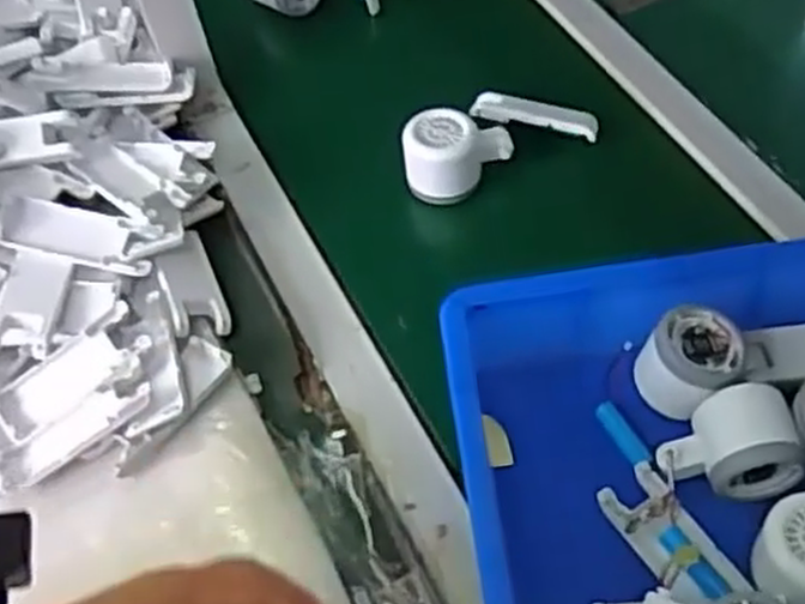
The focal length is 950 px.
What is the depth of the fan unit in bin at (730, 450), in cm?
57.1
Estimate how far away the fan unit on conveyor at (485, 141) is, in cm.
76.0
